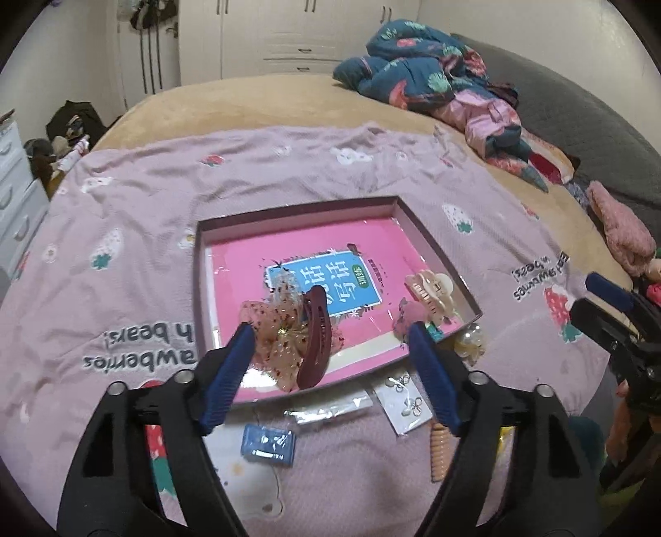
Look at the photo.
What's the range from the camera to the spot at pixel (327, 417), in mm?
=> The camera is 194 mm from the spot at pixel (327, 417).
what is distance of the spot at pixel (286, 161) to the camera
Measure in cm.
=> About 45.1 cm from the camera.
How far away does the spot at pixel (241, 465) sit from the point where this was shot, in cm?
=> The depth is 16.2 cm.
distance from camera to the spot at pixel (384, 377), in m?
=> Approximately 0.233 m.
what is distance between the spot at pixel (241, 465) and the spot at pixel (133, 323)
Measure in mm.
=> The distance is about 191 mm.
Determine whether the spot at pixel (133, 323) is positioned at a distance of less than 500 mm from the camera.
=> Yes
